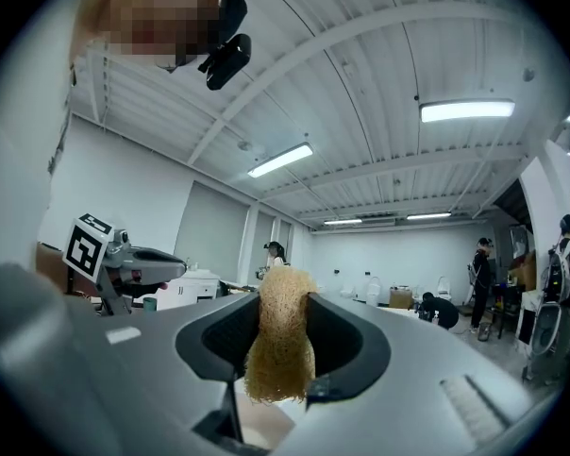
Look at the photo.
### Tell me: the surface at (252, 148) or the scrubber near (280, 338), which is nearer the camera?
scrubber near (280, 338)

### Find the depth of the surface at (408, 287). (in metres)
3.078

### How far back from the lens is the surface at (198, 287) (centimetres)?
205.3

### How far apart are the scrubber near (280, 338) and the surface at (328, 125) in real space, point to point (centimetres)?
200.7

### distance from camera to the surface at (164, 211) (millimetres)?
2060

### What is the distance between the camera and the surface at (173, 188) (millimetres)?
2180

